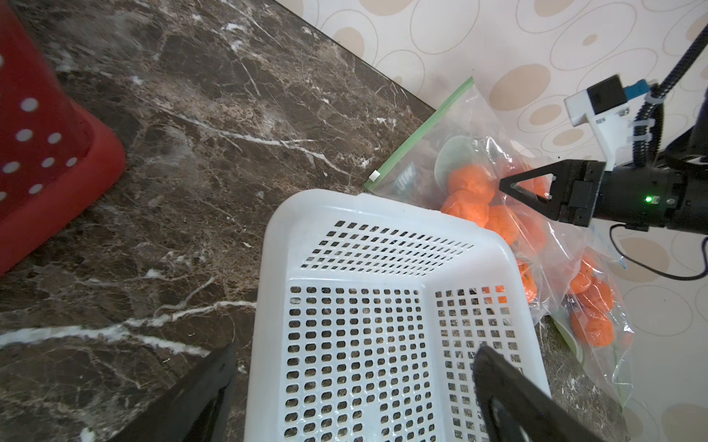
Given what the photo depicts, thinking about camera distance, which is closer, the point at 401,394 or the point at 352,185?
the point at 401,394

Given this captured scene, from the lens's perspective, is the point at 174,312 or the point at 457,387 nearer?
the point at 174,312

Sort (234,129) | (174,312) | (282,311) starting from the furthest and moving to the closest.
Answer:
(234,129) → (174,312) → (282,311)

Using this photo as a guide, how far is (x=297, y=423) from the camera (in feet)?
0.667

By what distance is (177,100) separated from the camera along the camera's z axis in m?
0.233

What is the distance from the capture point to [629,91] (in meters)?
0.255

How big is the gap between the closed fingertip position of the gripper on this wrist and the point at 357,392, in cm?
17.7

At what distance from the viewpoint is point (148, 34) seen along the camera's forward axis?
23.8 cm

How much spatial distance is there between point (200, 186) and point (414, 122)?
1.151 ft

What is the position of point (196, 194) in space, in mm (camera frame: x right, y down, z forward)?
(-136, -21, 218)

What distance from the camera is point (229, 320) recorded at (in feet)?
0.662

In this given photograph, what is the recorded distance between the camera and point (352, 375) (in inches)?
9.40

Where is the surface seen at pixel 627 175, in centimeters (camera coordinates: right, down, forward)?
(29.4, -4.4, 26.2)

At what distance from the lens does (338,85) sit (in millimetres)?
359

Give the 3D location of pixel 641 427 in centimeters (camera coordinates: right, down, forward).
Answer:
(64.9, 43.6, 55.3)

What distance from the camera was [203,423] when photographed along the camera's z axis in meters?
0.081

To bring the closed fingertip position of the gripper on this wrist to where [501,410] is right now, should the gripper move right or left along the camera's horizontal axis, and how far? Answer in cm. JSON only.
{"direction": "right", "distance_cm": 4.9}

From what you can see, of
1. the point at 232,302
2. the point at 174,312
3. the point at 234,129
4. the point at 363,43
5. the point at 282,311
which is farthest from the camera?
the point at 363,43

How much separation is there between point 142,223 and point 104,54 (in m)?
0.146

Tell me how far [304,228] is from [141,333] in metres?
0.135

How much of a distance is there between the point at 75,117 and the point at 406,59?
460 mm

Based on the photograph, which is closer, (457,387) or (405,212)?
(405,212)

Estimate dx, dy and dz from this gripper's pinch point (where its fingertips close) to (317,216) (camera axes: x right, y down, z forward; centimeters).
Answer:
(-2.2, -5.3, 6.4)

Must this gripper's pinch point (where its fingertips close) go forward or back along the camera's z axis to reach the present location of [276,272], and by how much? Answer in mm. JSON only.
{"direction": "forward", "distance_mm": 38}

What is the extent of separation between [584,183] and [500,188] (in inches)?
3.87

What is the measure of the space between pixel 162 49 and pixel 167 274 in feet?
0.673

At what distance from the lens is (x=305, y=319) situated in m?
0.230
